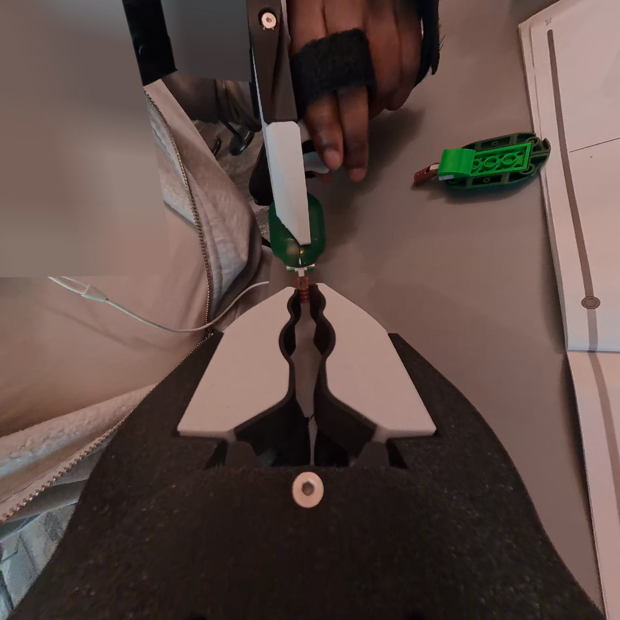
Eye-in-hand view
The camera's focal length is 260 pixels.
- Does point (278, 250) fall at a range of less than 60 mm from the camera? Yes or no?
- no
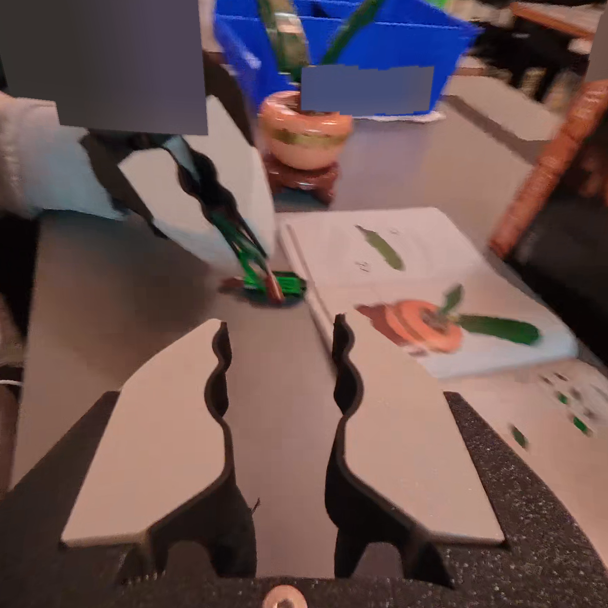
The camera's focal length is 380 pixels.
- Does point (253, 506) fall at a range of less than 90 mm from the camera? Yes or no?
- no
